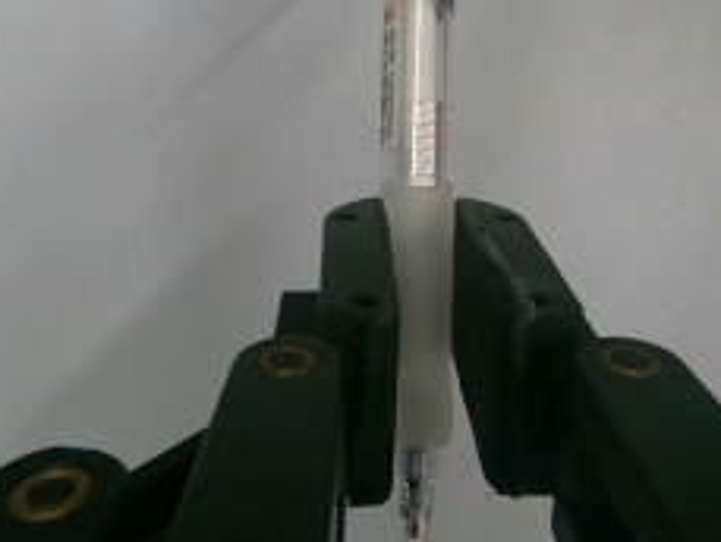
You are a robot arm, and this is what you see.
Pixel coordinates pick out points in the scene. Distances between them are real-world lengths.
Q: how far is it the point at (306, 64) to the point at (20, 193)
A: roughly 2.9 in
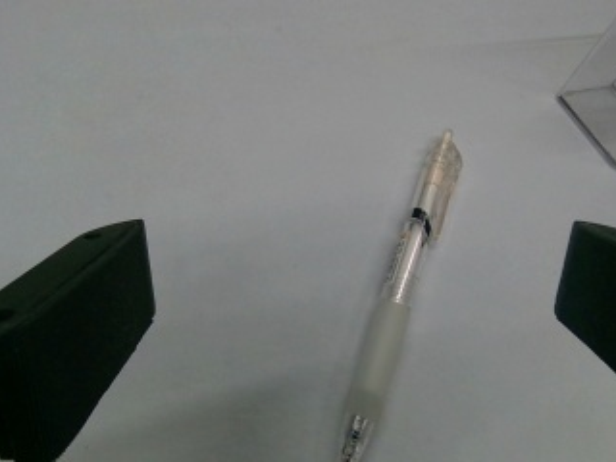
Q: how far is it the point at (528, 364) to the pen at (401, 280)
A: roughly 2.2 in
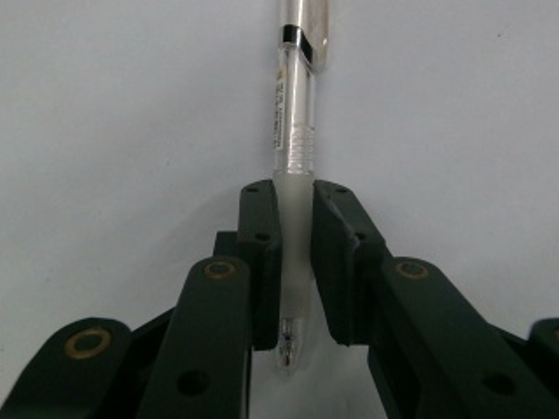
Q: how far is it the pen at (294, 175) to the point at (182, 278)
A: roughly 1.9 in
